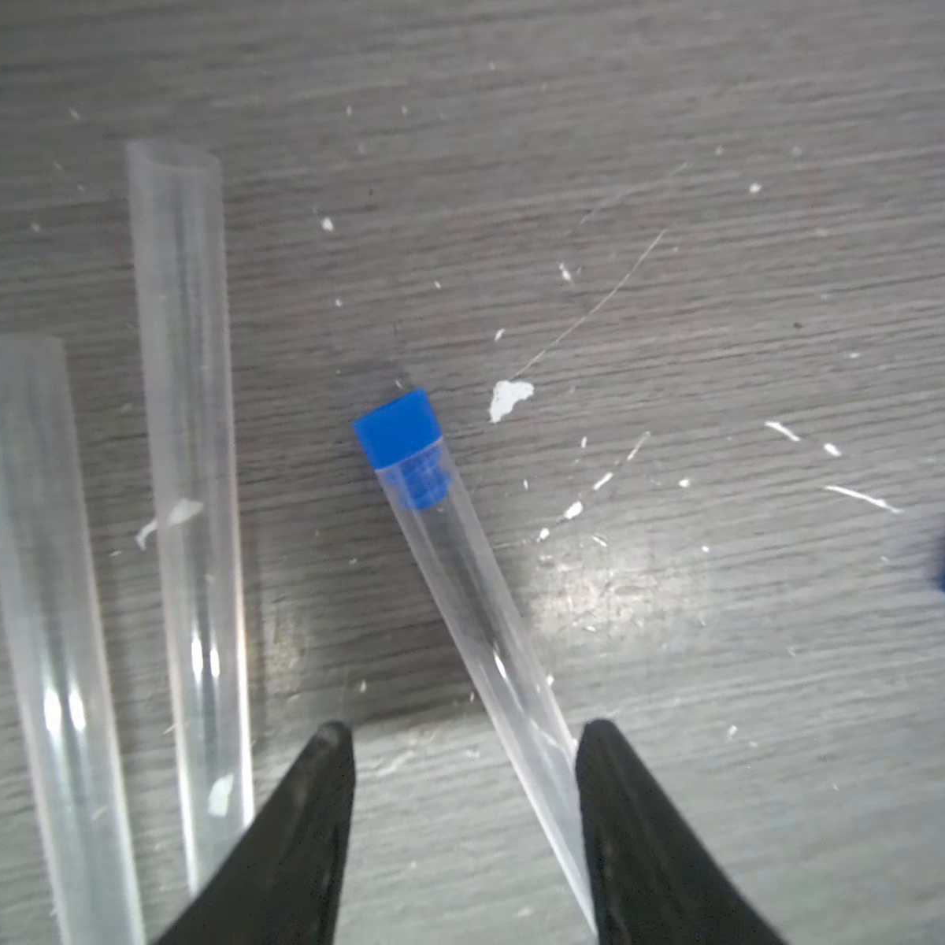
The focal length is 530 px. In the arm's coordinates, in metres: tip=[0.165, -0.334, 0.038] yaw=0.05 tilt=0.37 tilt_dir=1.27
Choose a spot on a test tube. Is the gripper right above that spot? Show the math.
Test tube: pixel (398, 431)
Spot straight below the gripper: (433, 676)
Gap right in the picture ≈ -0.007 m
Gap up in the picture ≈ 0.054 m
Picture right, in the arm's axes = (cos(yaw), sin(yaw)) = (cos(0.05), sin(0.05)) = (0.999, 0.050)
Picture up, in the arm's axes = (-sin(yaw), cos(yaw)) = (-0.050, 0.999)
Move = gap right · picture right + gap up · picture up = -0.007 · (0.999, 0.050) + 0.054 · (-0.050, 0.999) = (-0.010, 0.054) m
Target = tip + move = (0.165, -0.334) + (-0.010, 0.054) = (0.155, -0.280) m
Distance to move = √((-0.010)² + 0.054²) = 0.055 m
Lined up (within 0.02 m)? 0.055 ≥ 0.02, so no
